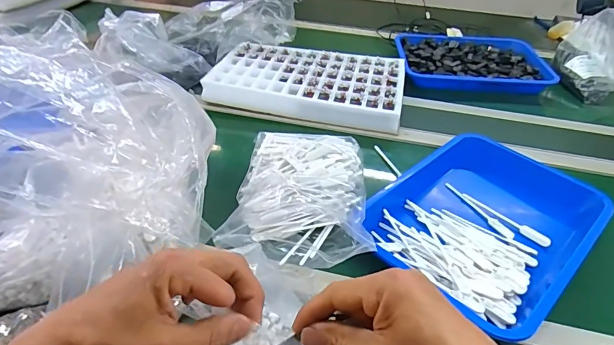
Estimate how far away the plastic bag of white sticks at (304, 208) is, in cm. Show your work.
Opposite edges: (211, 238), (372, 238)
True size ≈ 25.1 cm
Size in pixels = 372 - 211 = 161 px
Focal length ≈ 410 px
Distance = focal length * true size / size in pixels = 410 * 25.1 / 161 = 63.9 cm
